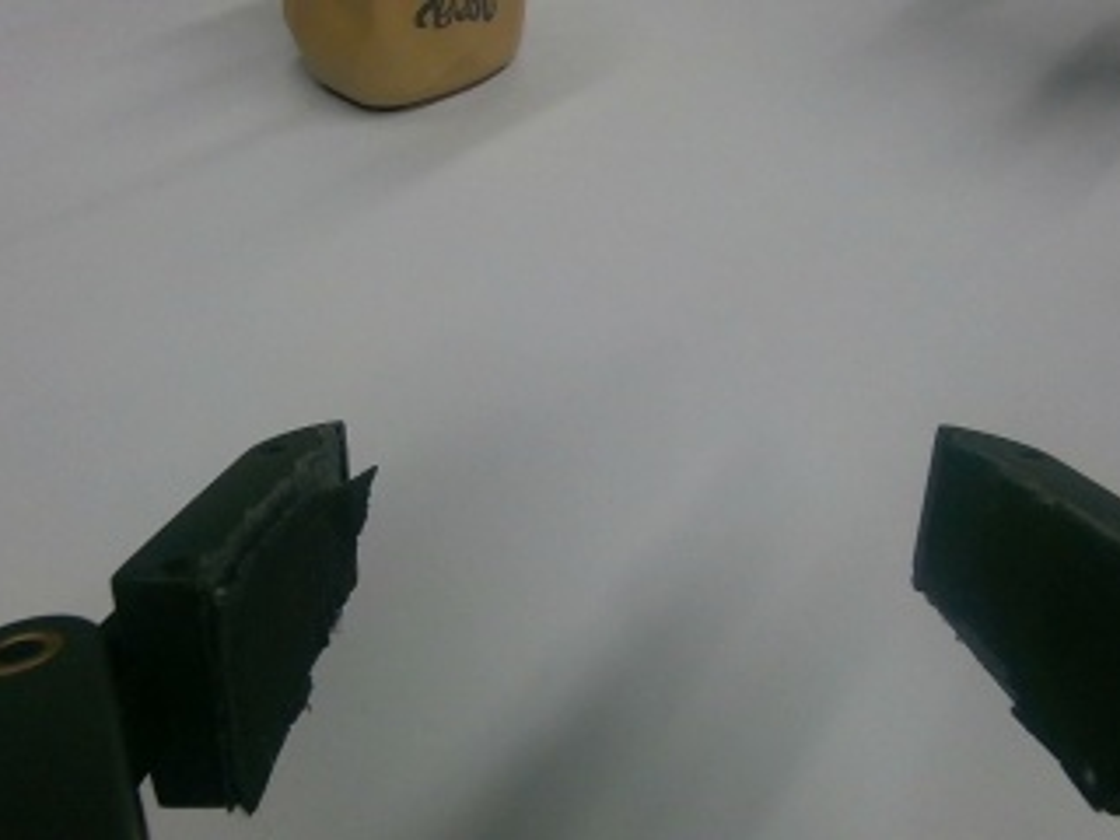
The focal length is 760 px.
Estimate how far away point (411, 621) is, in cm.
16.4
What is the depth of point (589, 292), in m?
0.23
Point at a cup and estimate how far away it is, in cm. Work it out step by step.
Position in the image: (404, 43)
Opposite edges: (302, 56), (512, 56)
Apparent size = 512 - 302 = 210 px
Actual size ~ 7.5 cm
Depth = focal length * actual size / apparent size = 760 * 7.5 / 210 = 27.1 cm
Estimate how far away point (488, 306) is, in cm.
22.0
